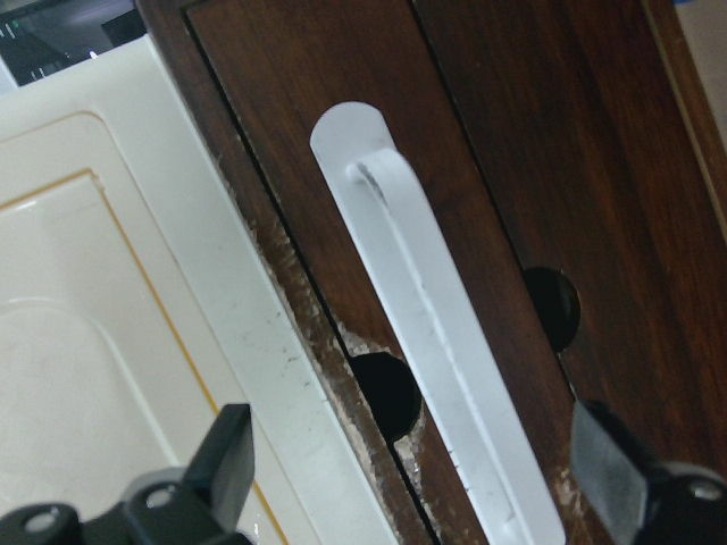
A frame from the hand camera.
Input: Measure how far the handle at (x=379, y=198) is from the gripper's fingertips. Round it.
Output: 6 centimetres
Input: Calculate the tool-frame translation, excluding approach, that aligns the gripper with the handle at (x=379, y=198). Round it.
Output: 1 centimetre to the left / 6 centimetres up
